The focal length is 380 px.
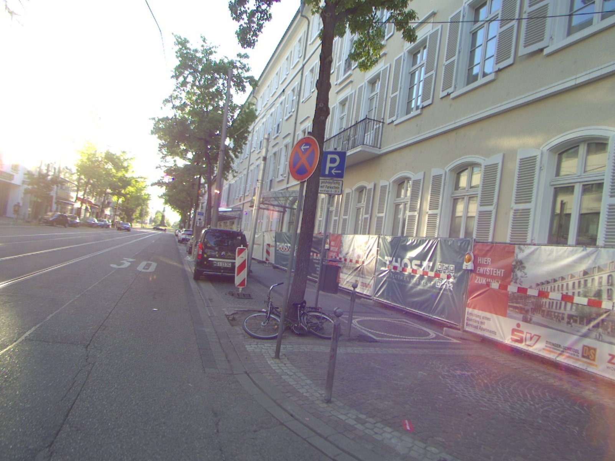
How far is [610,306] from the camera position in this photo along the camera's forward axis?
5411mm

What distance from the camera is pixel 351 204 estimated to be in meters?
14.9

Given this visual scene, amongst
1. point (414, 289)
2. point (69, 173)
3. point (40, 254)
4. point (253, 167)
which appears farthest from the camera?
point (69, 173)

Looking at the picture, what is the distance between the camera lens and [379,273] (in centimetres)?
1093

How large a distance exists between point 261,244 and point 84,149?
134 ft

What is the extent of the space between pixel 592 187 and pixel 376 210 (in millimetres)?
6810

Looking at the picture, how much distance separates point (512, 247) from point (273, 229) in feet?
63.5

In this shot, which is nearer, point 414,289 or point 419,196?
point 414,289

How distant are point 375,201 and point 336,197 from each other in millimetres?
5283

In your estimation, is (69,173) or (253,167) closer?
(253,167)

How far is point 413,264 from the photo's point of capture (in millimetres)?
9627

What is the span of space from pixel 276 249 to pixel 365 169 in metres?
8.11

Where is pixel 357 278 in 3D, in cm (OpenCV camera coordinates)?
(160, 148, 1210)

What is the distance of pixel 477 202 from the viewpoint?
908 centimetres

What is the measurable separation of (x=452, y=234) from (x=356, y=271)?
133 inches

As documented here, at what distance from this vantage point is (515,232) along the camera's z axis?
773 centimetres

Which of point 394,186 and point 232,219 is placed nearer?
point 394,186

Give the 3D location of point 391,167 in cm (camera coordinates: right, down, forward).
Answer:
(272, -197, 1248)

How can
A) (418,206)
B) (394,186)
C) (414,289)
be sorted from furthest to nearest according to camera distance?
(394,186)
(418,206)
(414,289)

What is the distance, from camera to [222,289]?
37.9ft

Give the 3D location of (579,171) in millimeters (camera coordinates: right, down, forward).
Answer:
(4844, -1016, 6925)

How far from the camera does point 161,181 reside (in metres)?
55.6

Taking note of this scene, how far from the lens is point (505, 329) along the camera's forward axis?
6.96 metres
